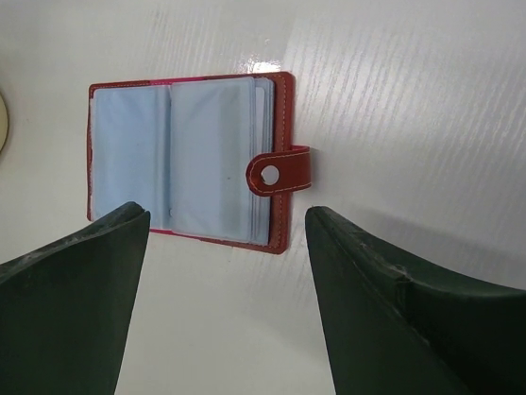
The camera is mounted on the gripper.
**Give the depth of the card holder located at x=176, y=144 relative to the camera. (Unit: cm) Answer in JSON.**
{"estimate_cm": 23.6}

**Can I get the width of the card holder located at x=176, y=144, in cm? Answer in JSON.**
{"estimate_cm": 10.0}

